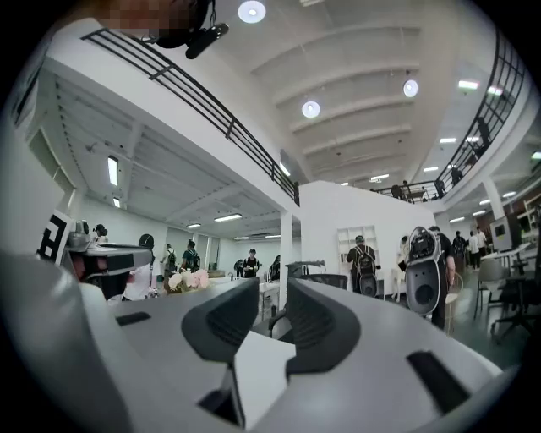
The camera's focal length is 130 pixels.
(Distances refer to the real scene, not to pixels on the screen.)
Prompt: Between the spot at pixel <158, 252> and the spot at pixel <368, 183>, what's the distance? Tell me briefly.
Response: Around 43.0ft, point to point.

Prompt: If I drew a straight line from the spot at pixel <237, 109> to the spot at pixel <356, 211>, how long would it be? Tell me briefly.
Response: Roughly 14.0ft.

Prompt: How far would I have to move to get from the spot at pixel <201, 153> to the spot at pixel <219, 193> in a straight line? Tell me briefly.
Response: Somewhere around 4.7ft.

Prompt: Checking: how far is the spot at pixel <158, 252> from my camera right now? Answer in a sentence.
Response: I'd say 16.4ft.

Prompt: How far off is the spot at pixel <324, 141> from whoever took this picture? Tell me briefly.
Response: Depth: 18.4ft.

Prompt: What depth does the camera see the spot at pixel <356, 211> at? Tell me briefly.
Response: Close to 10.9ft.

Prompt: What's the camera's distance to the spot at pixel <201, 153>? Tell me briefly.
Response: Close to 5.0ft.

